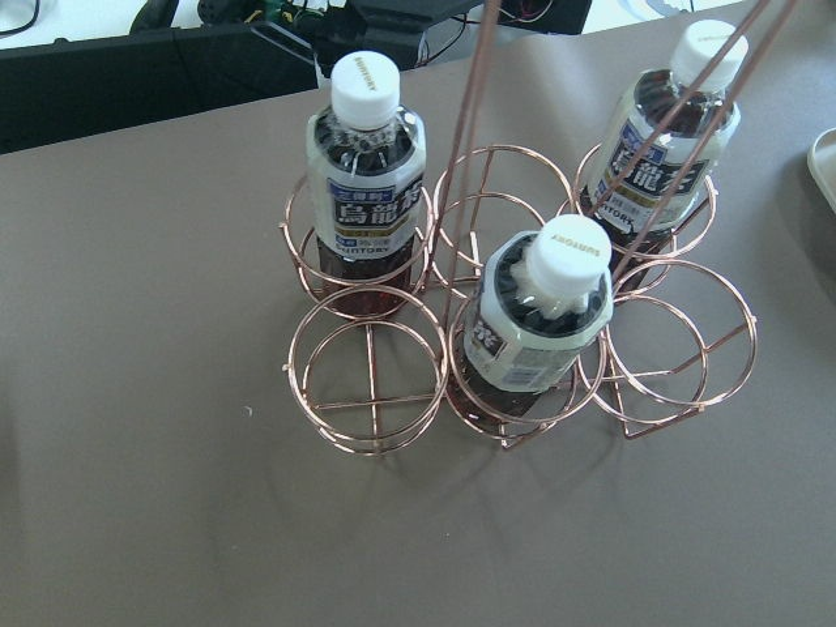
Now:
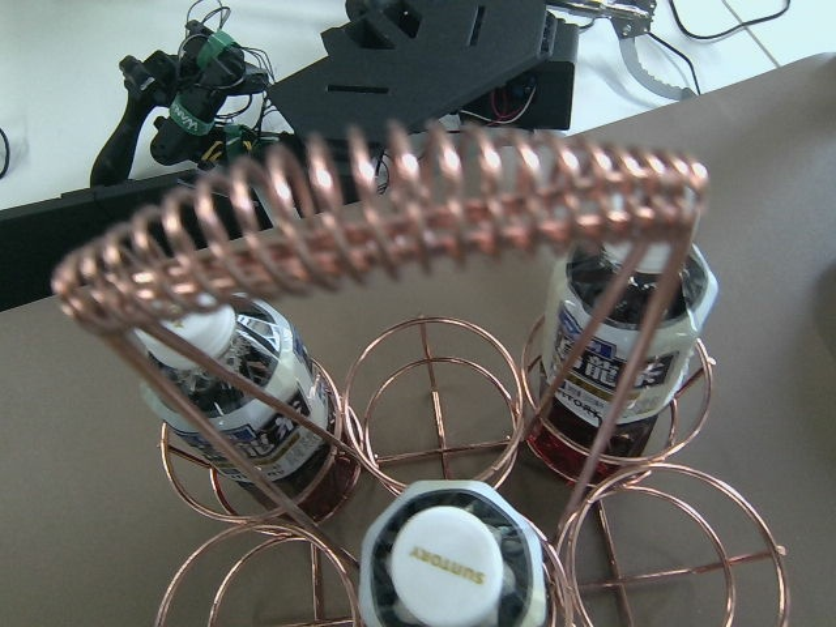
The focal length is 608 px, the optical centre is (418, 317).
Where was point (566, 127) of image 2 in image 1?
[578, 31]
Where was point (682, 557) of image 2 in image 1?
[659, 362]
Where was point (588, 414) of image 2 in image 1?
[623, 223]
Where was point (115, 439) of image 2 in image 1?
[193, 252]
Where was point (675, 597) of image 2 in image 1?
[656, 391]
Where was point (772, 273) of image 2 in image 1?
[747, 160]
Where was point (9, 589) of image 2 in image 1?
[105, 367]
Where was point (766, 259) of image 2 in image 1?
[743, 149]
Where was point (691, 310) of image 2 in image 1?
[722, 126]
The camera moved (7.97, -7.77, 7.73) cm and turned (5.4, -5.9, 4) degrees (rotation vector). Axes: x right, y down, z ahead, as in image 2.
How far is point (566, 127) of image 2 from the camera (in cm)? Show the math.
Match in image 1: (578, 31)
Lens distortion: small
Corrected for the turn = (578, 31) rotated by (-5.4, 5.9, -4) degrees = (621, 78)
Disparity in x = 621 − 566 = 55 px
Pixels from centre = 621 − 418 = 203 px
Depth = (focal length × move right − pixels from centre × move ahead) ÷ disparity = (608 × 7.97 − 203 × 7.73) ÷ 55 = (4845.76 − 1569.19) ÷ 55 = 3276.57 ÷ 55 = 59.6 cm
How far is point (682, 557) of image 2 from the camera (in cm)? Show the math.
Match in image 1: (659, 362)
Lens distortion: small
Corrected for the turn = (659, 362) rotated by (-5.4, 5.9, -4) degrees = (743, 404)
Disparity in y = 404 − 557 = -153 px
Pixels from centre = 404 − 317 = 87 px
Depth = (focal length × move down − pixels from centre × move ahead) ÷ disparity = (608 × (-7.77) − 87 × 7.73) ÷ (-153) = (-4724.16 − 672.51) ÷ (-153) = -5396.67 ÷ (-153) = 35.3 cm
